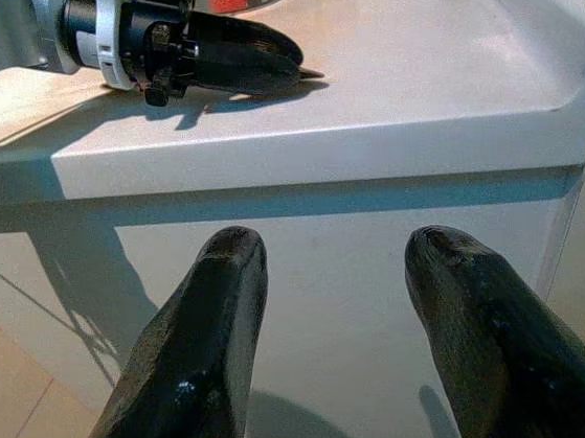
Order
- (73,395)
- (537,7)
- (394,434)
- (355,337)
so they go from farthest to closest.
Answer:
1. (73,395)
2. (394,434)
3. (355,337)
4. (537,7)

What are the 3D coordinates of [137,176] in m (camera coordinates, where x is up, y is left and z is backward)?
(0.027, 0.098, -0.272)

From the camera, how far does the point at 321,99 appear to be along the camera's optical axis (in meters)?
0.260

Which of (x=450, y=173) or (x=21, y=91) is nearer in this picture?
(x=450, y=173)

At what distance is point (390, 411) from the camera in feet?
1.478

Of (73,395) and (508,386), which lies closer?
(508,386)

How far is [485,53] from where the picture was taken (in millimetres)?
264

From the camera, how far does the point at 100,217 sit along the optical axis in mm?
319

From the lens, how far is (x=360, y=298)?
0.331 m

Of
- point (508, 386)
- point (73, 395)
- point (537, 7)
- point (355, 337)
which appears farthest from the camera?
point (73, 395)

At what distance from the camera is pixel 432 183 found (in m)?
0.249

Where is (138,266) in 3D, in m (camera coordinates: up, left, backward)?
(-0.038, 0.125, -0.351)

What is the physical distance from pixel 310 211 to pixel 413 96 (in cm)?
9.6

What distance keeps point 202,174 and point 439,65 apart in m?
0.166

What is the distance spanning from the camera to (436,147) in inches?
8.82

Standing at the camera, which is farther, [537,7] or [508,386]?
[537,7]

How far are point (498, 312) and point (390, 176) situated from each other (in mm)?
180

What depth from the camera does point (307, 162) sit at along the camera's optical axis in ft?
0.799

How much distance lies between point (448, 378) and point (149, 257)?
0.296 metres

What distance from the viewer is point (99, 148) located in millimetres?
269

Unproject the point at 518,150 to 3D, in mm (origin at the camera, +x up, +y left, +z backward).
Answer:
(36, -119, -218)

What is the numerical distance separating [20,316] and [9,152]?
0.733 ft

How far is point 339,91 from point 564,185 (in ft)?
0.468
